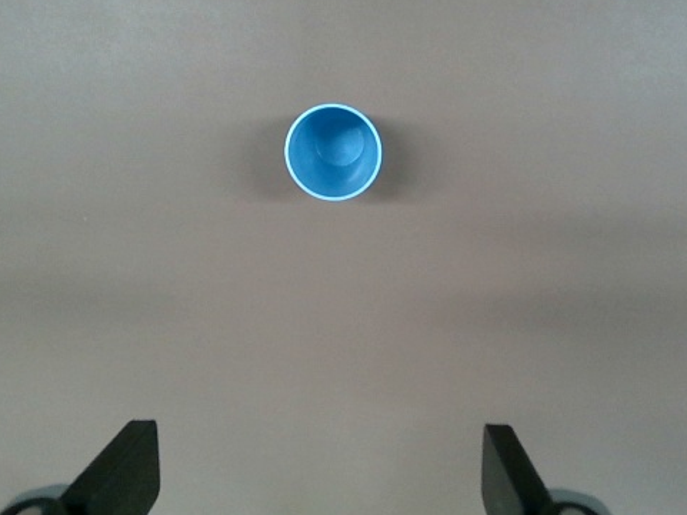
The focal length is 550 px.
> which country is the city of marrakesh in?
it's in morocco
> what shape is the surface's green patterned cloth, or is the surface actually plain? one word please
plain
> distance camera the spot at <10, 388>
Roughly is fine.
0.64 m
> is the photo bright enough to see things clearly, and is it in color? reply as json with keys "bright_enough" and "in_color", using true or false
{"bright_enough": true, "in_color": true}
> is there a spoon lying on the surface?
no, there's no spoon
